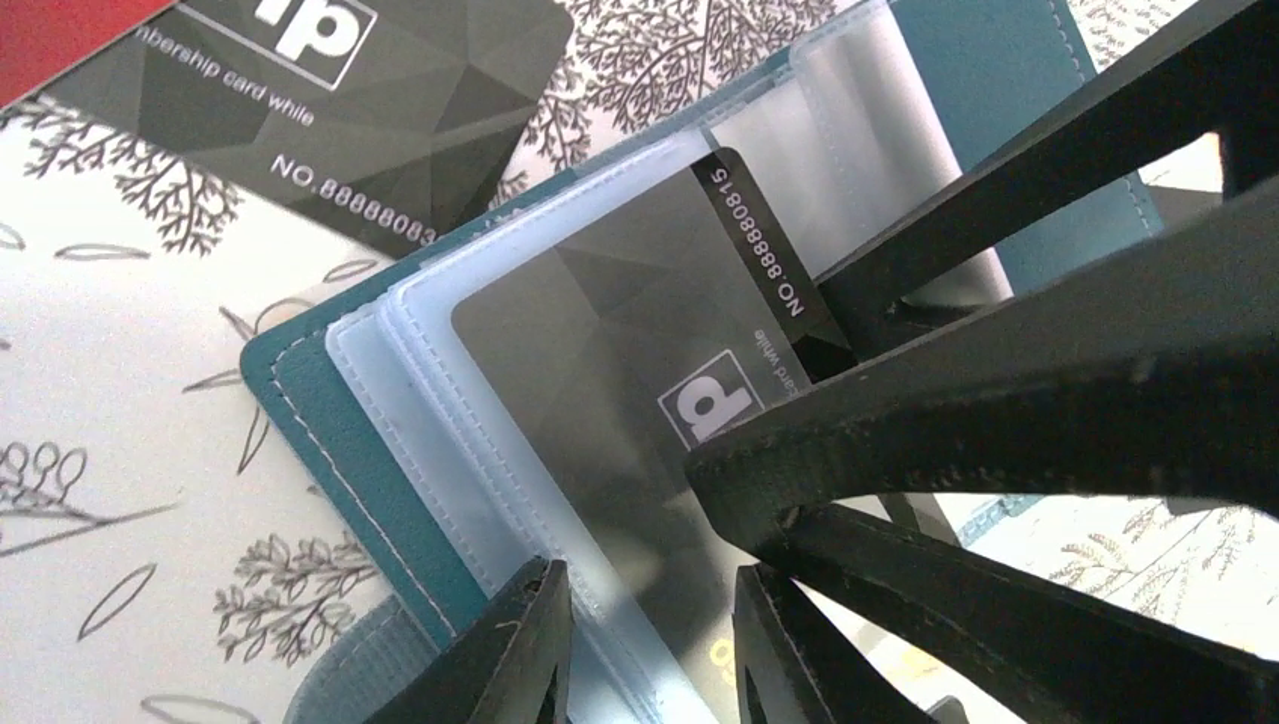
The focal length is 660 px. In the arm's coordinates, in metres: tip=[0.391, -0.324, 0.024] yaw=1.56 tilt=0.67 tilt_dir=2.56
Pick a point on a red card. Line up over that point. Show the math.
Red card: pixel (33, 61)
Going straight down, the gripper lands at: (647, 591)
Gap right in the picture ≈ -0.082 m
Gap up in the picture ≈ 0.073 m
Picture right, in the arm's axes = (cos(yaw), sin(yaw)) = (cos(1.56), sin(1.56)) = (0.011, 1.000)
Picture up, in the arm's axes = (-sin(yaw), cos(yaw)) = (-1.000, 0.011)
Move = gap right · picture right + gap up · picture up = -0.082 · (0.011, 1.000) + 0.073 · (-1.000, 0.011) = (-0.074, -0.081) m
Goal = tip + move = (0.391, -0.324) + (-0.074, -0.081) = (0.317, -0.405) m
Distance to move = √((-0.074)² + (-0.081)²) = 0.110 m
Lined up before the move (within 0.02 m)? 0.110 ≥ 0.02, so no
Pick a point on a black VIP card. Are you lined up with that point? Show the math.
Black VIP card: pixel (353, 104)
Going straight down, the gripper lands at: (647, 591)
Gap right in the picture ≈ -0.043 m
Gap up in the picture ≈ 0.075 m
Picture right, in the arm's axes = (cos(yaw), sin(yaw)) = (cos(1.56), sin(1.56)) = (0.011, 1.000)
Picture up, in the arm's axes = (-sin(yaw), cos(yaw)) = (-1.000, 0.011)
Move = gap right · picture right + gap up · picture up = -0.043 · (0.011, 1.000) + 0.075 · (-1.000, 0.011) = (-0.075, -0.042) m
Goal = tip + move = (0.391, -0.324) + (-0.075, -0.042) = (0.316, -0.366) m
Distance to move = √((-0.075)² + (-0.042)²) = 0.086 m
Lined up (within 0.02 m)? 0.086 ≥ 0.02, so no
